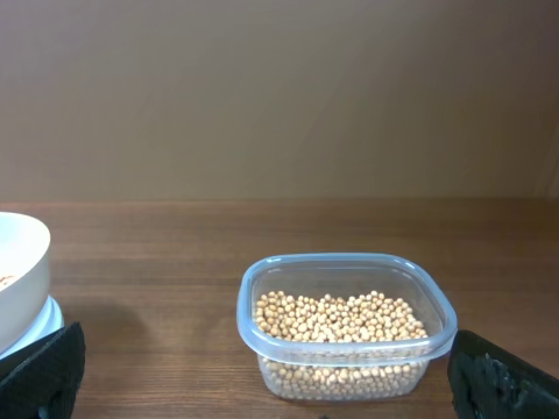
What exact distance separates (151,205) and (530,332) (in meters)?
0.52

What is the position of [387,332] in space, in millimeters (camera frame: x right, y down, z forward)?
(89, 102, 316)

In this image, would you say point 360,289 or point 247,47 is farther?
point 247,47

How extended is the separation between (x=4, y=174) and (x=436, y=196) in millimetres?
717

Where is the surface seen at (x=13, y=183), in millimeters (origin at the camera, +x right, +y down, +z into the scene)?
(-432, -43, 595)

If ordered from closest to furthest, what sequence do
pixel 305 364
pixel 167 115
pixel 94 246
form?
pixel 305 364 < pixel 94 246 < pixel 167 115

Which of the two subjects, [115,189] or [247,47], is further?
[115,189]

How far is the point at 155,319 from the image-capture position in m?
0.37

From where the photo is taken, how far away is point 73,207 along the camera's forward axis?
59.1 cm

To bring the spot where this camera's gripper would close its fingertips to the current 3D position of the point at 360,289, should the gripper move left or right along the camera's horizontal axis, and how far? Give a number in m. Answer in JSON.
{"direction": "right", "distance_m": 0.078}

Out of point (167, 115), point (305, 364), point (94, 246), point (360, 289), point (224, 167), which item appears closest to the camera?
point (305, 364)

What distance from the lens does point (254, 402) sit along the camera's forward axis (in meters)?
0.29

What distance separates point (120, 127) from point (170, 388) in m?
0.41

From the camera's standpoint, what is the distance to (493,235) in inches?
21.36

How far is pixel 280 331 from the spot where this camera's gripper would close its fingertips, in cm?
23.2

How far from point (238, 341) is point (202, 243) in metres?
0.19

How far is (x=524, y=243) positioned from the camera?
20.49 inches

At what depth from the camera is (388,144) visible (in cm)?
61.3

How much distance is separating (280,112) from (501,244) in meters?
0.36

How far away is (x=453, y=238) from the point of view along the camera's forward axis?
53.3 centimetres

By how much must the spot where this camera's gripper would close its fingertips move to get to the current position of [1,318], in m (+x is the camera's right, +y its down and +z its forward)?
(-0.189, 0.041, 0.159)

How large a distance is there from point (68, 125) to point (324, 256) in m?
0.46

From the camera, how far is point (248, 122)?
1.908ft

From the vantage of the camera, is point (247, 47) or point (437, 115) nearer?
point (247, 47)

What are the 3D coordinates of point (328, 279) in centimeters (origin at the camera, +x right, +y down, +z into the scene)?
(4.5, 6.5, 34.8)

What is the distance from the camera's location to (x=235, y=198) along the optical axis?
0.64 m

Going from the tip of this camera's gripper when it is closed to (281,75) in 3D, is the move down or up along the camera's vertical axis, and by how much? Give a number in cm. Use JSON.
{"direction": "up", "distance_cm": 23.2}
